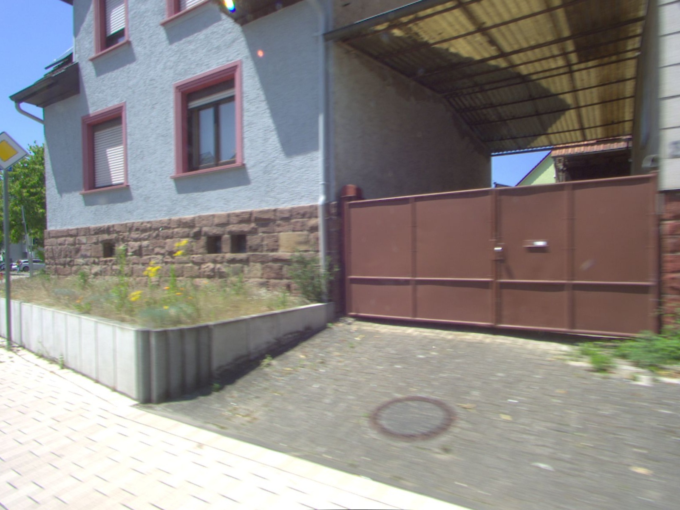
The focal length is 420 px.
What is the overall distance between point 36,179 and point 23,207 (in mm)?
1784

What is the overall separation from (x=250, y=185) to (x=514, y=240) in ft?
14.3

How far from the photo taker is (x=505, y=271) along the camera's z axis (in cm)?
479

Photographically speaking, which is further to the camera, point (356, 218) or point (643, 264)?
point (356, 218)

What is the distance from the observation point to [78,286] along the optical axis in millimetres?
8104

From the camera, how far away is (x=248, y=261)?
7.15m

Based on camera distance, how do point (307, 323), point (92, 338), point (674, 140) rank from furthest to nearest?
point (307, 323)
point (92, 338)
point (674, 140)

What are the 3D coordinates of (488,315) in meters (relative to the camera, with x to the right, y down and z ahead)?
(1.78, 0.70, 4.92)

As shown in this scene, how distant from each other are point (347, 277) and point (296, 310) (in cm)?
108

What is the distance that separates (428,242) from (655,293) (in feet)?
8.06

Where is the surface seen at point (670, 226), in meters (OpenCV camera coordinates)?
(3.24, -0.27, 3.96)

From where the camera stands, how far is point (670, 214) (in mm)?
3962

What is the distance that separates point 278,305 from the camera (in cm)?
571

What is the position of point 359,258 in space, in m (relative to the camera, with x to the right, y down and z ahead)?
(0.28, 0.05, 5.98)

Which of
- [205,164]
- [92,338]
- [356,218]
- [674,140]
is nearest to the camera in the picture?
[674,140]

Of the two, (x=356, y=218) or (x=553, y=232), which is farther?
(x=356, y=218)

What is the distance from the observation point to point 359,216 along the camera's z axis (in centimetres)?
597

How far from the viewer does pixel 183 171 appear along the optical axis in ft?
26.9

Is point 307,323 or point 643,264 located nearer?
point 643,264

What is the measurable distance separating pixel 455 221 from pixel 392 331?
5.21ft

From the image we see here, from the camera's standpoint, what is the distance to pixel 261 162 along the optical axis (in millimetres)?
6992

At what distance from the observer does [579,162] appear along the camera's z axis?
1574cm

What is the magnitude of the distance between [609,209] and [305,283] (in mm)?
3885
